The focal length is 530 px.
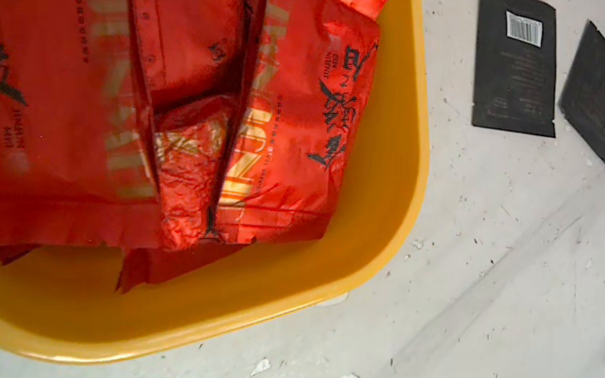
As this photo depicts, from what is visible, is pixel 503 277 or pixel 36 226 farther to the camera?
pixel 503 277

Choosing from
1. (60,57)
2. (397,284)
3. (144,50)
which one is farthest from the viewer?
(397,284)

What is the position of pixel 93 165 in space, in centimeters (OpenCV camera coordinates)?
(-5.8, -0.7, 17.0)

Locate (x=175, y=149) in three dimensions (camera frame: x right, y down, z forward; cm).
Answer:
(-4.1, -1.4, 19.4)

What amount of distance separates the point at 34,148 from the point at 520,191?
10.98 inches

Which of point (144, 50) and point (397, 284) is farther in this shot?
point (397, 284)

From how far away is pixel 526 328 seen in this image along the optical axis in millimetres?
348

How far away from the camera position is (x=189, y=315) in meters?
0.186

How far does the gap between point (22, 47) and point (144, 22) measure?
0.116 ft

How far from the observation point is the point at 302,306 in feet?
0.638

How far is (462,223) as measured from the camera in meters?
0.316

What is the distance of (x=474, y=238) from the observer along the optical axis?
322 mm

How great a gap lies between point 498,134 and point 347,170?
0.136 metres

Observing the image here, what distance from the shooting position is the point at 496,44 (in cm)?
31.6

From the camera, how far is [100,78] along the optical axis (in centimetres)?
16.5

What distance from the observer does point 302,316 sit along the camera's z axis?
0.272 meters

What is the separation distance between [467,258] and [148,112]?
218 millimetres

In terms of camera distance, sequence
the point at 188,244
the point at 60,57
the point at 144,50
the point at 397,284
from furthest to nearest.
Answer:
the point at 397,284
the point at 188,244
the point at 144,50
the point at 60,57

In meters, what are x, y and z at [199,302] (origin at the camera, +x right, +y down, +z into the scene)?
(-0.032, 0.035, 0.194)

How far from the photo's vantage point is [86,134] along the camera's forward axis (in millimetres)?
169

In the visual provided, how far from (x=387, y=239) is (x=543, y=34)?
21.6 centimetres

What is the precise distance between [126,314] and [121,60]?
7.5cm
